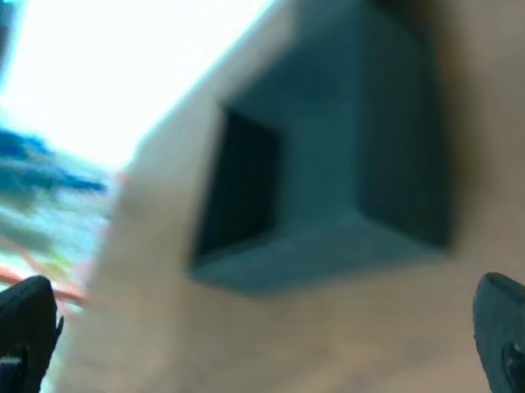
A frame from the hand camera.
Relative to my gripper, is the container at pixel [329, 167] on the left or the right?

right

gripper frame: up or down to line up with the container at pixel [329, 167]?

down

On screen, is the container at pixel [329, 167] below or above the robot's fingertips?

above

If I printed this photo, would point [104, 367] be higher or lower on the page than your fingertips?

lower

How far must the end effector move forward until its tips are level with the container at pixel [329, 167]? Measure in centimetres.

25.3 cm

